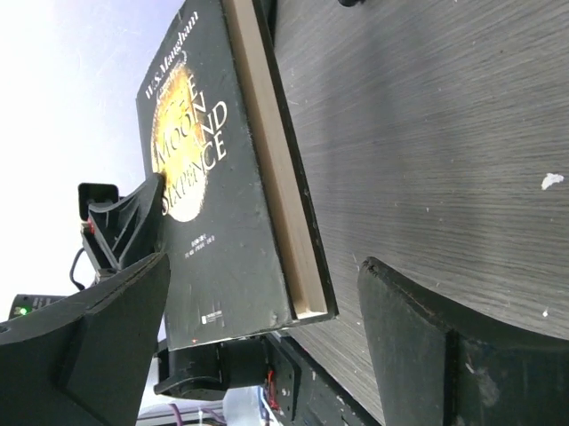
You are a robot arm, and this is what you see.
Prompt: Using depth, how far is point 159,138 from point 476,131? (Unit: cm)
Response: Close to 21 centimeters.

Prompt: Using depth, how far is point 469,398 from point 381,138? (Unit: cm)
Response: Close to 26 centimeters.

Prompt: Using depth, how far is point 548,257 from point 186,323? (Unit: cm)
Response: Close to 21 centimeters.

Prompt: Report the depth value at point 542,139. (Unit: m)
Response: It's roughly 0.19 meters from the lens.

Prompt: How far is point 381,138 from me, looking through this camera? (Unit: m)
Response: Looks like 0.31 meters.

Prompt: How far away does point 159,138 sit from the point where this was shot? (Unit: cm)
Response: Somewhere near 29 centimeters.

